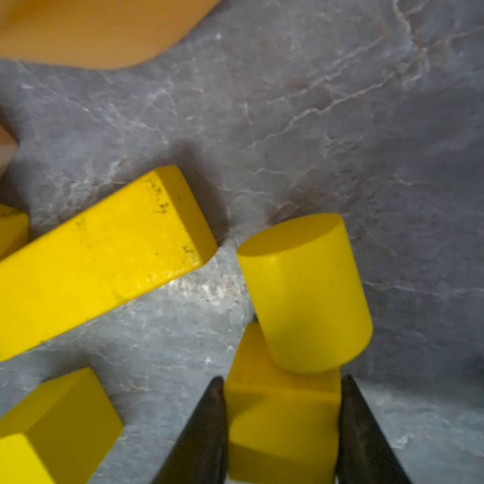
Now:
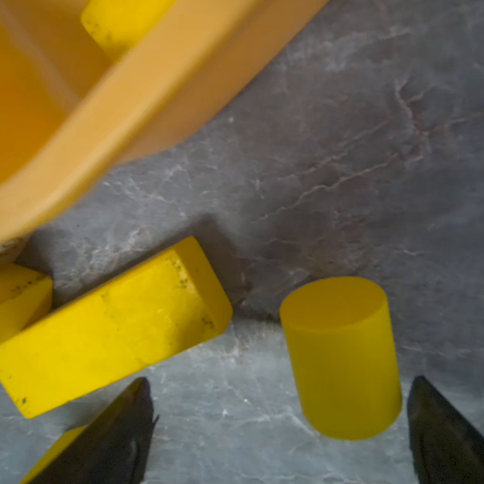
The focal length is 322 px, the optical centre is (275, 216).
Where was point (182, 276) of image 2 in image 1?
[162, 199]
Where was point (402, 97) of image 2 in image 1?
[400, 10]
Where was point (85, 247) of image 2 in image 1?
[64, 180]
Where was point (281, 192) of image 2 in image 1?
[270, 116]
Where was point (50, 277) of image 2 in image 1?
[26, 213]
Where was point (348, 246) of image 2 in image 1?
[340, 176]
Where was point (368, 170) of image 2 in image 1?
[363, 92]
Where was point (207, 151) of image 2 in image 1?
[193, 72]
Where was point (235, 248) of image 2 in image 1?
[220, 180]
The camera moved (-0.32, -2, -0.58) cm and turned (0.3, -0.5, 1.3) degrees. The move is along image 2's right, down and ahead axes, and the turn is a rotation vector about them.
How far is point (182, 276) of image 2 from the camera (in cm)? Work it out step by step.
Match in image 1: (162, 199)
Lens distortion: small
Corrected for the turn = (162, 199) rotated by (-0.3, 0.5, -1.3) degrees = (165, 203)
Shift in y = 203 - 276 = -73 px
Pixels from centre = 203 - 216 = -13 px
Depth = (focal length * move down - pixels from centre * move ahead) / shift = (322 * (-2) - (-13) * (-0.58)) / (-73) = (-644 - 7.54) / (-73) = -651.54 / (-73) = 8.9 cm
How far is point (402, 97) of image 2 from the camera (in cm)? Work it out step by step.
Match in image 1: (400, 10)
Lens distortion: small, but non-square pixels can throw off triangulation
Depth: about 9.1 cm
